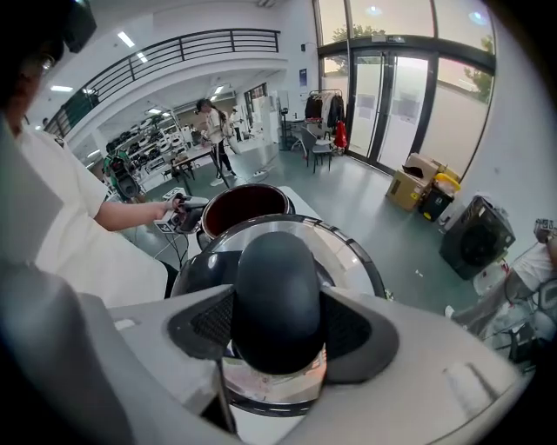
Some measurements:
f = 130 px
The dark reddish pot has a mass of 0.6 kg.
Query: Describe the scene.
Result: A wide-angle view shows a gripper over a round, shiny object beside a dark reddish pot on a white table. A person in a white top stands at the left, and another person is farther back in a large room with a grey-green floor. Glass doors, cardboard boxes and a black appliance are on the right, and a railed balcony runs above.
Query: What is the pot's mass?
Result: 0.6 kg
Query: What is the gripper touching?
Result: It appears to be at a round, shiny lid-like object with a dark rim, though the contact point is hidden behind the gripper.
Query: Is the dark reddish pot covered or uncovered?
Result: Uncovered
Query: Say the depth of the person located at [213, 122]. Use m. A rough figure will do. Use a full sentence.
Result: The distance from the camera to the person located at [213, 122] is 1.8 m.
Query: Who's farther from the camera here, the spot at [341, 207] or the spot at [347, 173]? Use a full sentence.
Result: For the spot at [341, 207] versus the spot at [347, 173], the deeper object is the spot at [347, 173].
